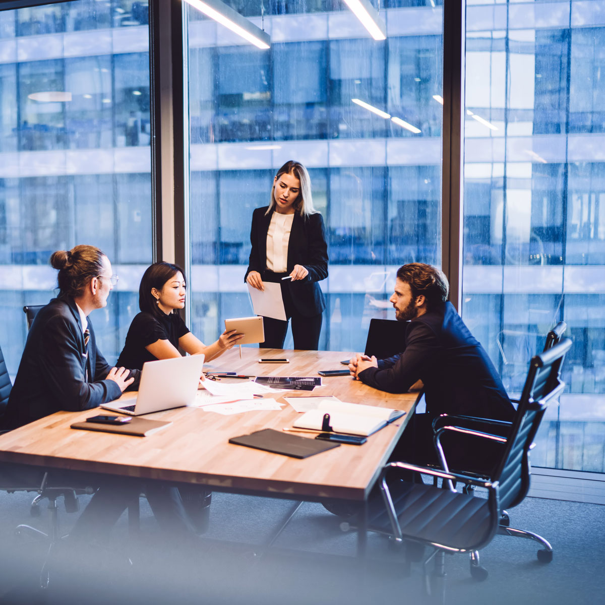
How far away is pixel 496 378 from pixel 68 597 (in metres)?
1.98

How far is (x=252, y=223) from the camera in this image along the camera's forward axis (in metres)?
4.00

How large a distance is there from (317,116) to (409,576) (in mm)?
2926

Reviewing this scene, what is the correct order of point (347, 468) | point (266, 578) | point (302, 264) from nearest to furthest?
1. point (347, 468)
2. point (266, 578)
3. point (302, 264)

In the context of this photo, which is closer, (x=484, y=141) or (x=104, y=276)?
(x=104, y=276)

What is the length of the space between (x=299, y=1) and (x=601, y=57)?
1953mm

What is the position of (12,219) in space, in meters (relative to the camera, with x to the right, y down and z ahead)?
(-2.36, -0.68, 5.05)

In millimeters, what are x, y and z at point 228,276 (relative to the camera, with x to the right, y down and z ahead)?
(-547, -196, 4586)

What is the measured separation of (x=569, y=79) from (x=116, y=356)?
3.75 m

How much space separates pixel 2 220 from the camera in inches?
200

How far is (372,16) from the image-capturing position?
3.88m

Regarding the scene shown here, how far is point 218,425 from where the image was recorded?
209cm

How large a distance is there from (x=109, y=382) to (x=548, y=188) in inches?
112

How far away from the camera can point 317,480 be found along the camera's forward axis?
1.58 m

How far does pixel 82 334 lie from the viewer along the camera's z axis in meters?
2.53

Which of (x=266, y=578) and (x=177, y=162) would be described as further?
(x=177, y=162)

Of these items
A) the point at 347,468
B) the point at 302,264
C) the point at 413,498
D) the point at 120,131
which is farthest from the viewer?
the point at 120,131

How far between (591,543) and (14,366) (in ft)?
14.5

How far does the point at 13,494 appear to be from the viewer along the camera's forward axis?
3.46 meters

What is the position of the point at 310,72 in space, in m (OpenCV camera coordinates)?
(0.05, -1.56, 4.20)

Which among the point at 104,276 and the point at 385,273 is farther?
the point at 385,273

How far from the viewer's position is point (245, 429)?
6.72ft

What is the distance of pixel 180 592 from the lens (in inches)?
96.4
